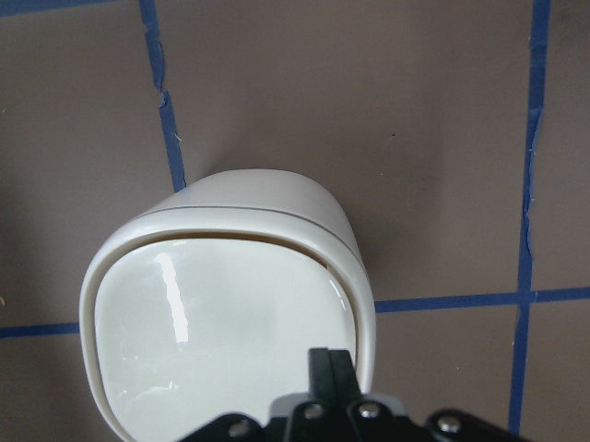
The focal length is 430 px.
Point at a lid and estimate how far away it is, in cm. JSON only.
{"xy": [209, 322], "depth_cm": 17.9}
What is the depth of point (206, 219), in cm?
16.6
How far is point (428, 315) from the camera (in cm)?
32.5
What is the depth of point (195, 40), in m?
0.272
